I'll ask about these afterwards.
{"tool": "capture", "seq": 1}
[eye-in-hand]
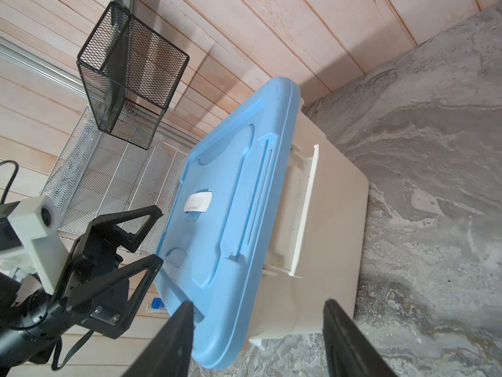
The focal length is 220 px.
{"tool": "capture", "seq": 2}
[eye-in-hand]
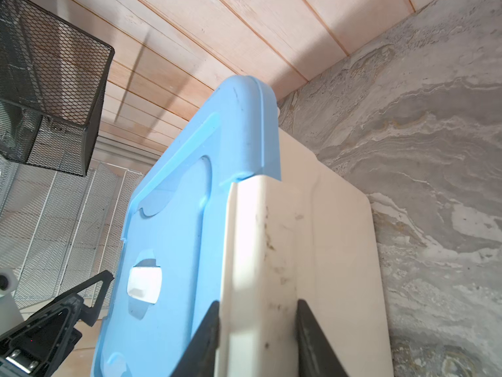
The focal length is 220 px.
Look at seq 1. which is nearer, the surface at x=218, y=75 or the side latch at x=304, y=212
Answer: the side latch at x=304, y=212
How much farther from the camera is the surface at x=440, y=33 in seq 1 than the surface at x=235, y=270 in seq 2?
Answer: 192 mm
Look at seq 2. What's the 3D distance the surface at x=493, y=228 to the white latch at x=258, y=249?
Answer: 181 mm
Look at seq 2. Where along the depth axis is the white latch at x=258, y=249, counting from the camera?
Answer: 81 mm
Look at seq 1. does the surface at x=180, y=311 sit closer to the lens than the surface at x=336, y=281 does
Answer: yes
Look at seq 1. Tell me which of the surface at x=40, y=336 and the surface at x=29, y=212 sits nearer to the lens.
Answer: the surface at x=29, y=212
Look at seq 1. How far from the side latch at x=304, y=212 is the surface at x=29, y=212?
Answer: 240 mm
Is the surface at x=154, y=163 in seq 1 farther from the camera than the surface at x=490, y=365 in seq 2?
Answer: yes
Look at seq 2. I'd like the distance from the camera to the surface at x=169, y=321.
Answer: 142 mm
